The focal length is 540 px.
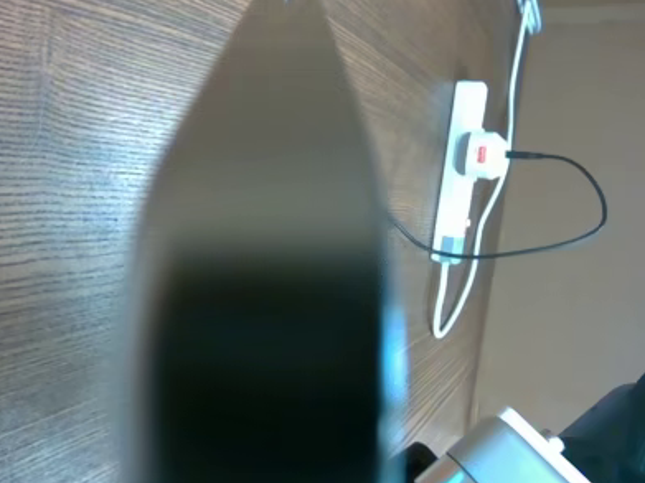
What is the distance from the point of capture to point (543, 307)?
0.940m

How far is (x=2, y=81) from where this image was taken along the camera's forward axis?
0.161 metres

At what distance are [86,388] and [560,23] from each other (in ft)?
3.079

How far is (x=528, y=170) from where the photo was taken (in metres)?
0.940

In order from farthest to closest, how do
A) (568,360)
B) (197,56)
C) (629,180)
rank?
(568,360), (629,180), (197,56)

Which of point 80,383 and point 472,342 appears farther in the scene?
point 472,342

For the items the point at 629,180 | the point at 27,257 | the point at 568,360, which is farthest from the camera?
the point at 568,360

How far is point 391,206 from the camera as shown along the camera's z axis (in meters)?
0.481

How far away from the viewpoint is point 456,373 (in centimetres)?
83.4

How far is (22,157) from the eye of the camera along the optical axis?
17.1cm

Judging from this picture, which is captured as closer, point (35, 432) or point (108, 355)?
point (35, 432)

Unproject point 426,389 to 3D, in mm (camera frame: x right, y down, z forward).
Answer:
(131, 189, 696)

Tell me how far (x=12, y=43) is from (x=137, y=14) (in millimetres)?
56

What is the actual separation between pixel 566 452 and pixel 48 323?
0.195 m

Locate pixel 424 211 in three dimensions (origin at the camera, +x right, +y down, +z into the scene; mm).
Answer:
(105, -31, 567)

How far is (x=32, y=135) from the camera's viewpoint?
0.173 m

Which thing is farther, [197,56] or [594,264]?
[594,264]

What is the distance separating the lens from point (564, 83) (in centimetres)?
90.2

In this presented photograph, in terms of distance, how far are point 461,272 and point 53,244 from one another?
2.112ft

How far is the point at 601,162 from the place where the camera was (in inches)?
34.81

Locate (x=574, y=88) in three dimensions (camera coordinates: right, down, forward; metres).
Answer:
(0.410, -0.251, 0.896)

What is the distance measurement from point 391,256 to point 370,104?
0.499 ft

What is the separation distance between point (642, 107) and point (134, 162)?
0.875 meters
